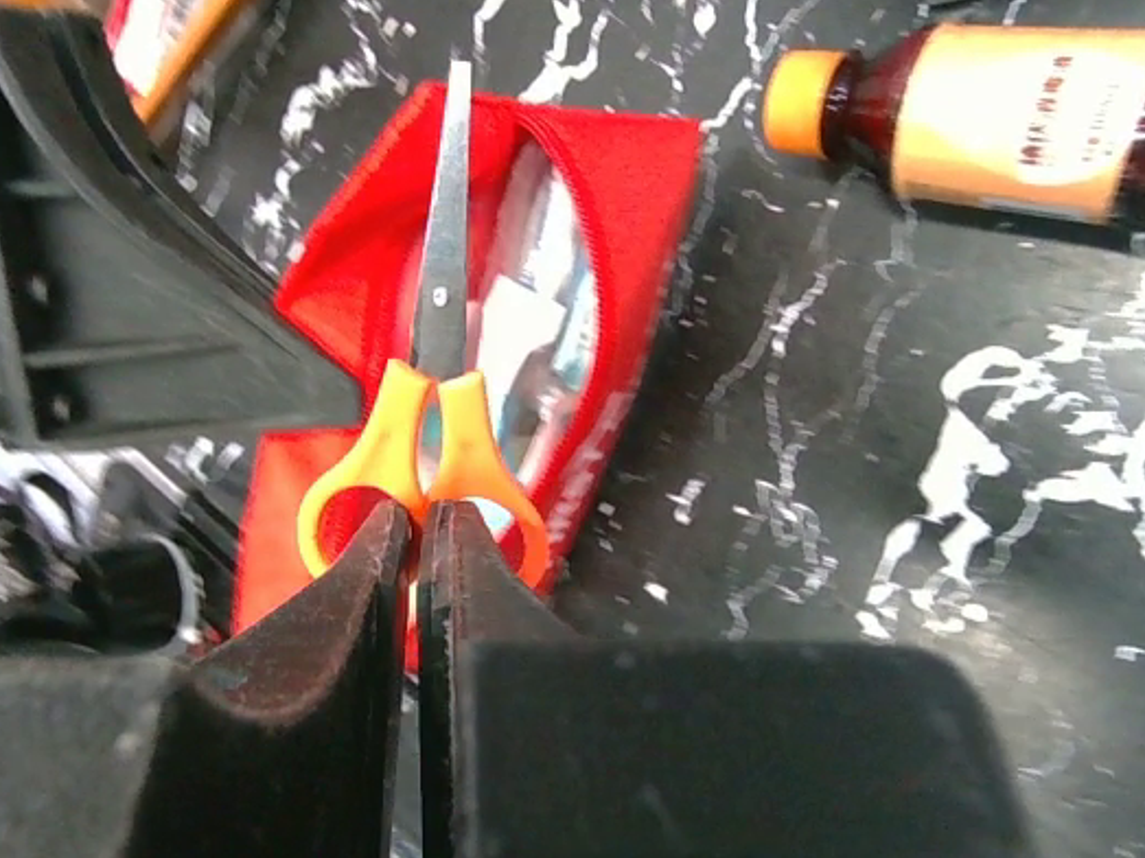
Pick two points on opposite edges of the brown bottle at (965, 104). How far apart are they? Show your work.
Real size ≈ 4.4 cm
Edge pixels: (963, 207), (967, 23)
Size in the image = √((967 − 963)² + (207 − 23)²) = 184 px
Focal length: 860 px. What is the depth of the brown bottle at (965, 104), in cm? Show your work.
Depth = focal length × real size ÷ size in the image = 860 × 4.4 ÷ 184 = 20.6 cm
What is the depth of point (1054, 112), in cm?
19.2
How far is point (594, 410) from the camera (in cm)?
21.5
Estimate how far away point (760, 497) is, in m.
0.279
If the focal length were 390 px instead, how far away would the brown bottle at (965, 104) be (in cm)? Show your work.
Depth = focal length × real size ÷ size in the image = 390 × 4.4 ÷ 184 = 9.3 cm
